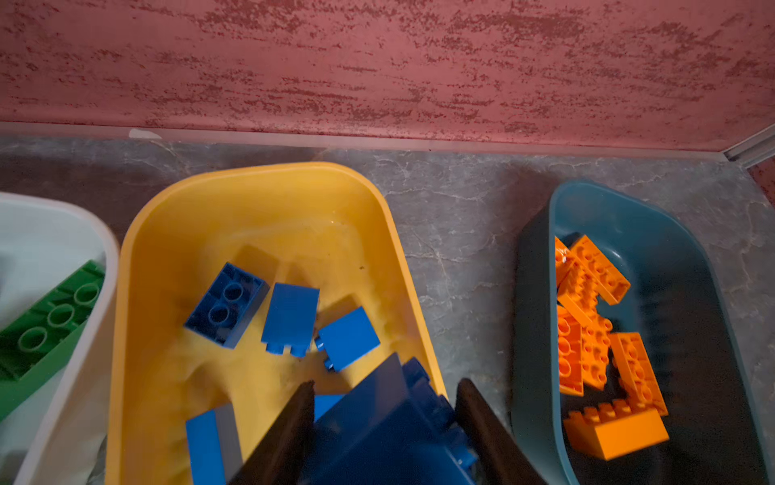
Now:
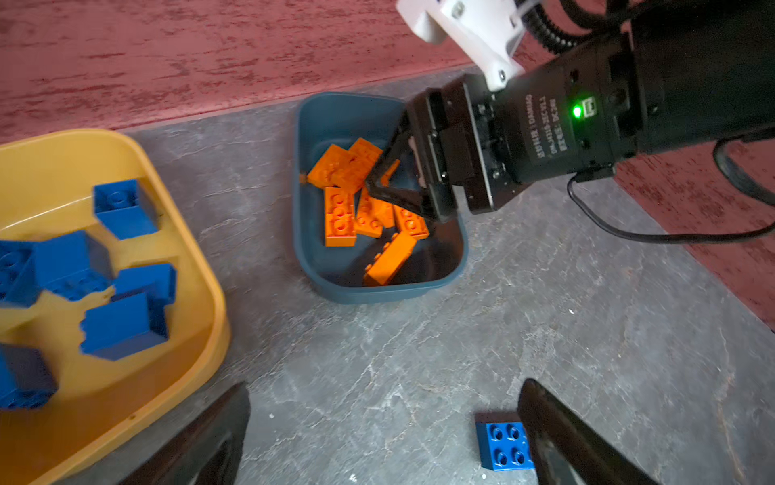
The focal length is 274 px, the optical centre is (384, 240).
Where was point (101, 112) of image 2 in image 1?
[321, 118]
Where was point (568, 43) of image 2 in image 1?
moved
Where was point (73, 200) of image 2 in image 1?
[292, 223]
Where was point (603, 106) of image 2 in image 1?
moved
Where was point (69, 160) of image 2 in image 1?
[306, 189]
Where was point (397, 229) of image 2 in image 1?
[614, 384]
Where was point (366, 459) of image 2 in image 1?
out of view
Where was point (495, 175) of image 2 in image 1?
moved
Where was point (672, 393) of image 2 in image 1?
out of view
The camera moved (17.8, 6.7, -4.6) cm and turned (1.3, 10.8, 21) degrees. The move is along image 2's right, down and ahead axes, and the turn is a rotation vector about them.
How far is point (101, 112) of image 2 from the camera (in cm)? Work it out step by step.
In image 1: (321, 118)
Lens distortion: small, but non-square pixels can throw off triangulation
Depth ≈ 32.9 cm
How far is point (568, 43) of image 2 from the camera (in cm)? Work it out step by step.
In image 1: it moved, so can't triangulate
Depth ≈ 13.9 cm
